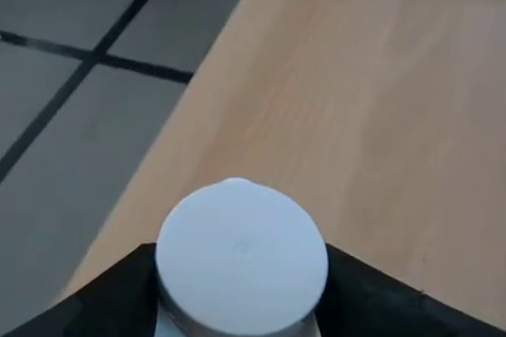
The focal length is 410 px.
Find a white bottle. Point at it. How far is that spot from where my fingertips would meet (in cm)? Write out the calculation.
Where the fingertips would meet: pixel (239, 267), depth ~ 11.0 cm
White bottle: pixel (242, 262), depth ~ 9.0 cm
Forward = object depth - fingertip depth = 9.0 - 11.0 = -2.0 cm
Right of the fingertips ~ -0.1 cm
Down from the fingertips ~ -0.4 cm
Total distance = sqrt(forward**2 + right**2 + down**2) = sqrt((-2.0)**2 + (-0.1)**2 + (-0.4)**2) = 2.0 cm
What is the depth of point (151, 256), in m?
0.10
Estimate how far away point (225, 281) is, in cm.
8.8
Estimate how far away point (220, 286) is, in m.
0.09
